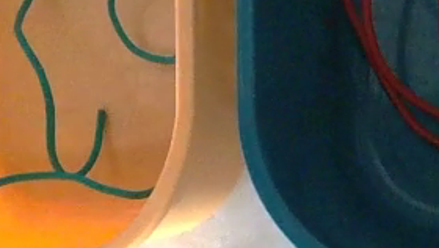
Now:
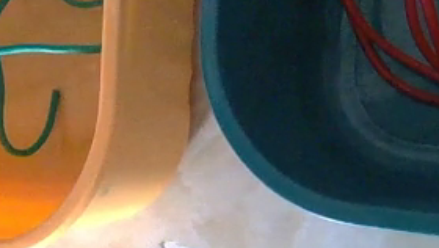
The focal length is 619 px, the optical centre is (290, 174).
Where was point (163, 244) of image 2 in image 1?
out of view
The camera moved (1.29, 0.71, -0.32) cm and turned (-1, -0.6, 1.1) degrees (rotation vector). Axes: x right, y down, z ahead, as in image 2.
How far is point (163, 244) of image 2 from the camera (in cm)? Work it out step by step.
In image 1: out of view, so can't triangulate
Estimated depth: about 24.5 cm
